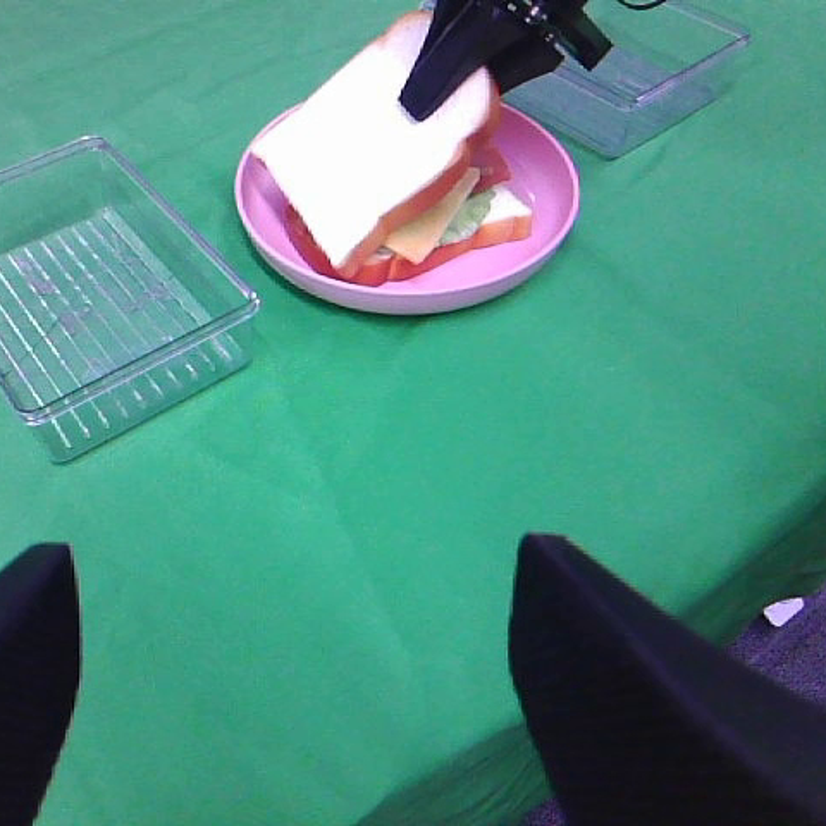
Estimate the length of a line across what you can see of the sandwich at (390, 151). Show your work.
Physical size ≈ 12.8 cm
Edges: (282, 190), (498, 114)
Size in the image = √((498 − 282)² + (190 − 114)²) = 229 px
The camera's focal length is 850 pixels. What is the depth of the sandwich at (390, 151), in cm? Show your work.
Depth = focal length × physical size / size in the image = 850 × 12.8 / 229 = 47.5 cm
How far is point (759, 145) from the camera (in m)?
0.583
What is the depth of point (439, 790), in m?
0.345
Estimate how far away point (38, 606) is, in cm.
10.2
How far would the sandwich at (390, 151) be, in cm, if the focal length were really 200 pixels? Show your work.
Depth = focal length × physical size / size in the image = 200 × 12.8 / 229 = 11.2 cm
